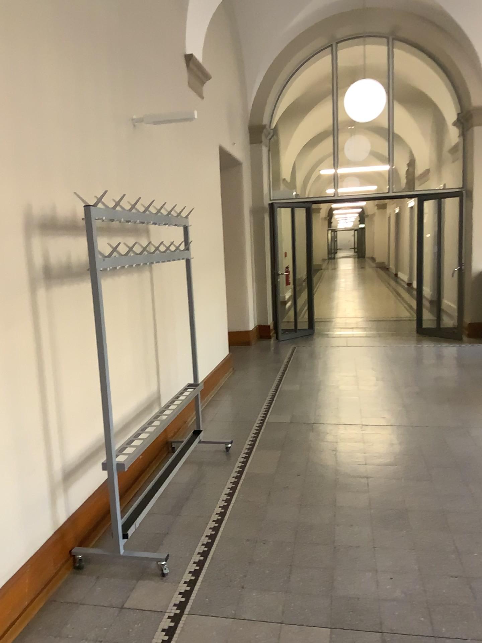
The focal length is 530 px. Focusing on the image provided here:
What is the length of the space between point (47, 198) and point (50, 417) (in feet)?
3.43

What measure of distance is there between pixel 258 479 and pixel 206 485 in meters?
0.35

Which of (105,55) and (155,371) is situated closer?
(105,55)

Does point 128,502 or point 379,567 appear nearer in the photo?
point 379,567

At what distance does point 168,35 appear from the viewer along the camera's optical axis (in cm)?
442

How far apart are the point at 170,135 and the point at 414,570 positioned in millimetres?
3623

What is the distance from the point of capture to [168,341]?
4.22 metres

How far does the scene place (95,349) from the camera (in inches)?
96.3

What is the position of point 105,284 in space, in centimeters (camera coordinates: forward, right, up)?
(330, -83, 19)

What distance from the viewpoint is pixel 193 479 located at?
3543 mm

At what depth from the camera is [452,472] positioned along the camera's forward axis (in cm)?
346

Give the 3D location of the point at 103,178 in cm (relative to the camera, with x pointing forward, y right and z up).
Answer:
(315, -81, 80)

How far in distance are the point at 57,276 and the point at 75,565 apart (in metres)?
1.42

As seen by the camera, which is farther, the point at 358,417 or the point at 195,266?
the point at 195,266

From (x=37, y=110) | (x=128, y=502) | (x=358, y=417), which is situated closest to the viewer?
(x=37, y=110)

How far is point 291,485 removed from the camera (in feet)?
11.2

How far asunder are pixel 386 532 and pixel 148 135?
10.2 ft

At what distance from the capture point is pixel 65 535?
8.62 feet

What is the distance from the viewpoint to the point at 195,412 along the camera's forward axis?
15.2 feet

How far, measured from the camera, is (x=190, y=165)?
191 inches

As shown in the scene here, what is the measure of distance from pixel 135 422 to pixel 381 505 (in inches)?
64.8

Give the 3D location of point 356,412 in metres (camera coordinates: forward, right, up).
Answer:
(4.67, 1.02, -0.85)

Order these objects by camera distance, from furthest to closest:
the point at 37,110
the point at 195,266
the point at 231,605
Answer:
the point at 195,266
the point at 37,110
the point at 231,605
